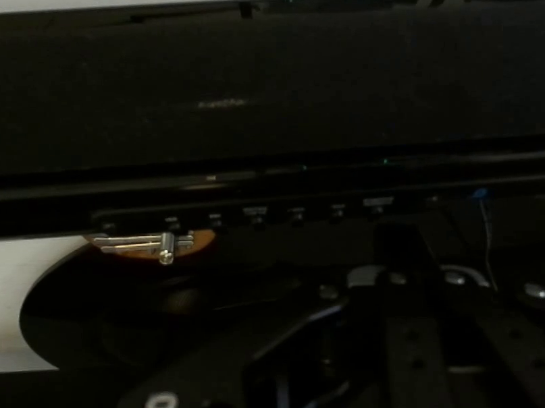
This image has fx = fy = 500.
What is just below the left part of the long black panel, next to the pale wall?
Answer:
A shiny metal fitting on an orange-brown piece
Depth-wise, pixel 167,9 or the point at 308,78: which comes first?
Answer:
the point at 308,78
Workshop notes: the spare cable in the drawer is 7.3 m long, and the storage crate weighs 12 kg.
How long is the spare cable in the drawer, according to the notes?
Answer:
The spare cable in the drawer is 7.3 m long.
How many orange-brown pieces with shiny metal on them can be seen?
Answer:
One
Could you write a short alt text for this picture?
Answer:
A dim close-up of a glossy black panel with a row of small labels along its lower edge and dark machinery beneath it.
